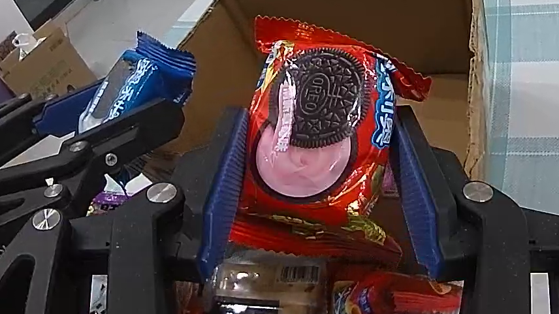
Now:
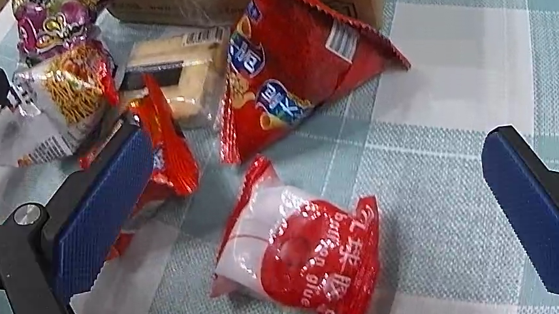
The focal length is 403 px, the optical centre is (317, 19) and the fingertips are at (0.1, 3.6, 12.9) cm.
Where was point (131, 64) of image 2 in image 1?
[221, 292]
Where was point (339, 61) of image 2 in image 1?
out of view
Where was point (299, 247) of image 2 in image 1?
out of view
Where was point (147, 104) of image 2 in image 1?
out of view
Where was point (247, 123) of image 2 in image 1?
out of view
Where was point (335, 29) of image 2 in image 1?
out of view
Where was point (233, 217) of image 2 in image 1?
out of view
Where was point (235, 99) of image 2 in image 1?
out of view
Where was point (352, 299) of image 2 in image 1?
out of view
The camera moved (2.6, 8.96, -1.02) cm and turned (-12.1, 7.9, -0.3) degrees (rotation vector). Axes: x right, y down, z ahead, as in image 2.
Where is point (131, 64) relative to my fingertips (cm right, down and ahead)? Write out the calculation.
In image 1: (221, 292)
Lens distortion: too large to triangulate
Depth by eye: about 22.1 cm
Right of the camera: about -11.1 cm
Down from the camera: about 2.7 cm
From the fingertips = (right, down, depth) - fingertips = (-11.1, 2.7, 22.1) - (0.1, 3.6, 12.9) = (-11.2, -0.9, 9.2) cm
Between the fingers? no
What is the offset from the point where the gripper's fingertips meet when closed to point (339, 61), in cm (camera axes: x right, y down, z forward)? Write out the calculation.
In image 1: out of view, so can't triangulate
Depth by eye: about 17.3 cm
Right of the camera = (x - centre x) * depth / focal length = (339 - 317) * 17.3 / 403 = 0.9 cm
Down from the camera = (y - centre y) * depth / focal length = (61 - 19) * 17.3 / 403 = 1.8 cm
From the fingertips = (right, down, depth) - fingertips = (0.9, 1.8, 17.3) - (0.1, 3.6, 12.9) = (0.8, -1.8, 4.4) cm
Between the fingers? no
